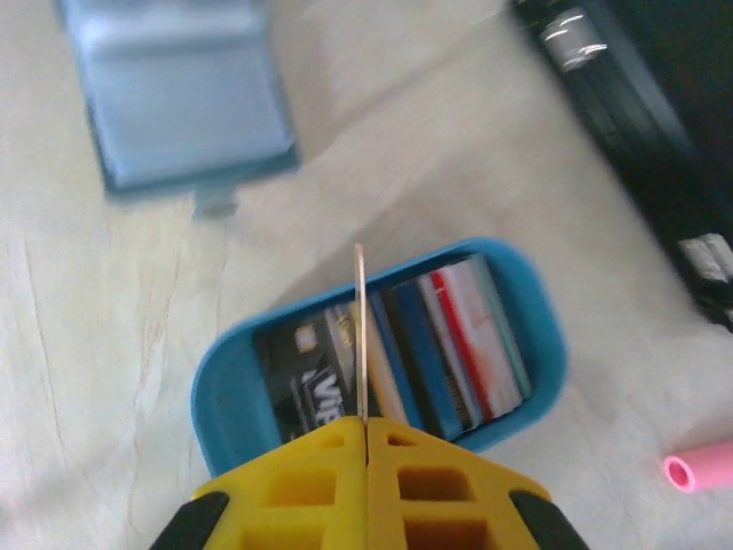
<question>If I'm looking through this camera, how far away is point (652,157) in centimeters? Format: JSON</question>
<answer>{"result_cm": 28.9}</answer>
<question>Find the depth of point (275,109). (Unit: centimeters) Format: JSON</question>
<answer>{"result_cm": 25.6}</answer>
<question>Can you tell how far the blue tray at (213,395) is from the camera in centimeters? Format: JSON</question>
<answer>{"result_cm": 21.7}</answer>
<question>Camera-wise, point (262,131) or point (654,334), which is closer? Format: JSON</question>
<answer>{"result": "point (262,131)"}</answer>
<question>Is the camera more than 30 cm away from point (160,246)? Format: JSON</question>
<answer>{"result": false}</answer>
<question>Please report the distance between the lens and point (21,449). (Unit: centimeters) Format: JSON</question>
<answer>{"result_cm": 20.6}</answer>
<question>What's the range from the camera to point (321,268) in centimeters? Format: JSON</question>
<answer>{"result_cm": 25.8}</answer>
